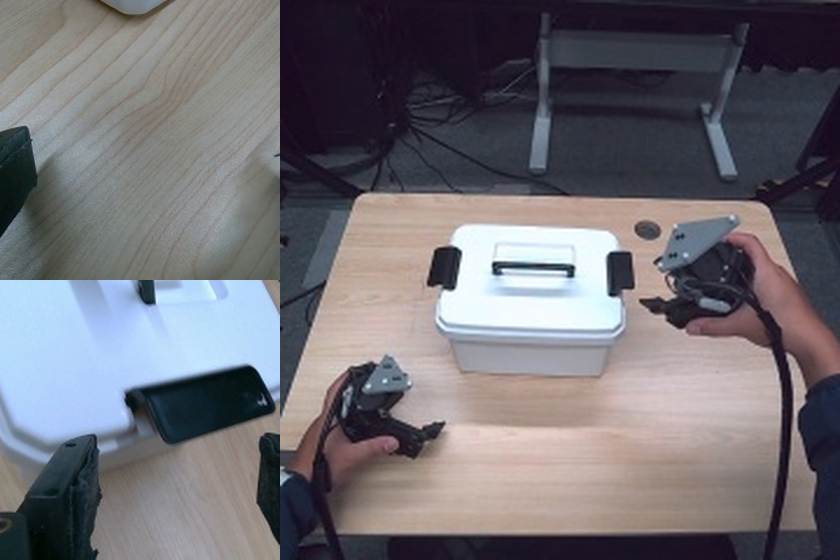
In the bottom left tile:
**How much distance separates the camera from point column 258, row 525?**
roughly 32.1 cm

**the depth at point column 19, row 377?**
roughly 15.8 cm

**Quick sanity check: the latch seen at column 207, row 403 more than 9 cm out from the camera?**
yes

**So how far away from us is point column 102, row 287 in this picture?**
roughly 19.1 cm

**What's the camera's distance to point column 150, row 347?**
roughly 18.3 cm

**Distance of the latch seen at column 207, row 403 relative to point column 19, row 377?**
roughly 8.6 cm

